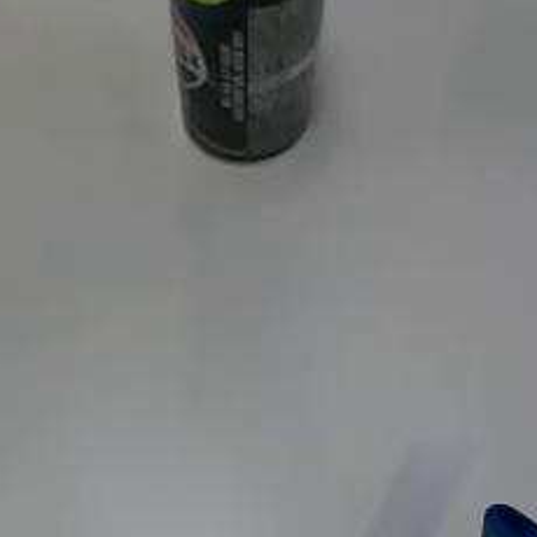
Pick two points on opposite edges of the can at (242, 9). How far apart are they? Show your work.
Real span ≈ 5.0 cm
Edge pixels: (171, 9), (323, 9)
Span in the image = 323 − 171 = 152 px
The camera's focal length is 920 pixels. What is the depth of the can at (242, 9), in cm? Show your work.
Distance from the camera = focal length × real span ÷ span in the image = 920 × 5.0 ÷ 152 = 30.3 cm
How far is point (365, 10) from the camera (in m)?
0.39
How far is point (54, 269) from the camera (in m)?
0.35
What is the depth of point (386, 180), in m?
0.35
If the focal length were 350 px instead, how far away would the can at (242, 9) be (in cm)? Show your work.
Distance from the camera = focal length × real span ÷ span in the image = 350 × 5.0 ÷ 152 = 11.5 cm
